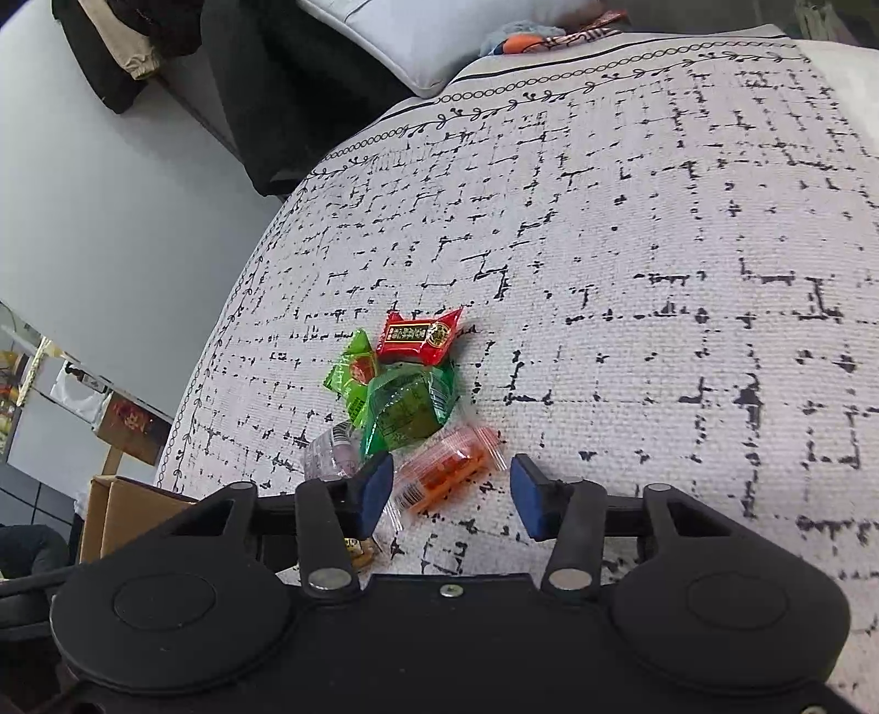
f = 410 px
the green wrapper near (410, 400) width, estimated (millimeters)	43
range the green wrapper near (410, 400) to the pillow near (422, 40) (millimeters)	434
deeper of the pillow near (422, 40) and the green wrapper near (410, 400)	pillow
